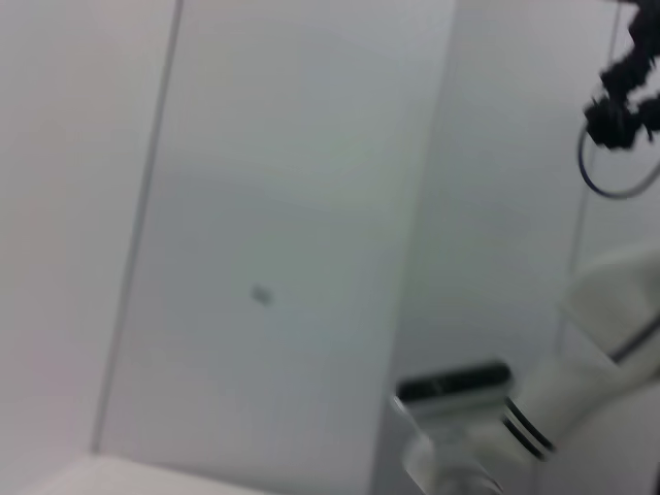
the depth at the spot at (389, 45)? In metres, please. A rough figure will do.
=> 0.91 meters
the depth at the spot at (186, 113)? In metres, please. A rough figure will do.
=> 0.90 meters
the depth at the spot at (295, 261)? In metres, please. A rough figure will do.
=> 0.89 meters
